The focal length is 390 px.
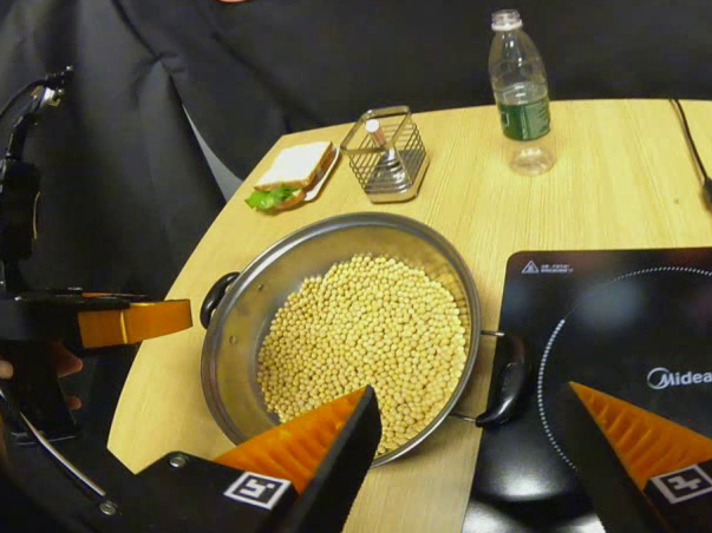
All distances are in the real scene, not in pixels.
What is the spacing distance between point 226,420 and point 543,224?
37.6cm

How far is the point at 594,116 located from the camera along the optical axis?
0.429 metres

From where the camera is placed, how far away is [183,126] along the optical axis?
2.670ft

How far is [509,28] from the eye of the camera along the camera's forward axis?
0.906 ft

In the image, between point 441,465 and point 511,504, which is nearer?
point 511,504

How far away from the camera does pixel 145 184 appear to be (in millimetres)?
832

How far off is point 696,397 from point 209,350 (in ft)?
1.307

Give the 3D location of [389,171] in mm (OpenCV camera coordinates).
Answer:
(38, -134, 457)

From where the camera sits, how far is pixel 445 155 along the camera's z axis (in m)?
0.503

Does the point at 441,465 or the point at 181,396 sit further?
the point at 181,396

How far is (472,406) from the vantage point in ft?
0.878

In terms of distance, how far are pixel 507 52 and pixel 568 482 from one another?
1.396 feet

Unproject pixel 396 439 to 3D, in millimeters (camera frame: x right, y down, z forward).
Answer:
(20, 144, 250)

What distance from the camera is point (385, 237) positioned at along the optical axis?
356 millimetres

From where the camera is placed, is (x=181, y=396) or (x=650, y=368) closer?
(x=650, y=368)

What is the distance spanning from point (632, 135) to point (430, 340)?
41.3cm

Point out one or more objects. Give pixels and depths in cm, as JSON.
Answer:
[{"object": "black induction cooktop", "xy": [668, 364], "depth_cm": 17.7}]

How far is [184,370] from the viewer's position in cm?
45.1
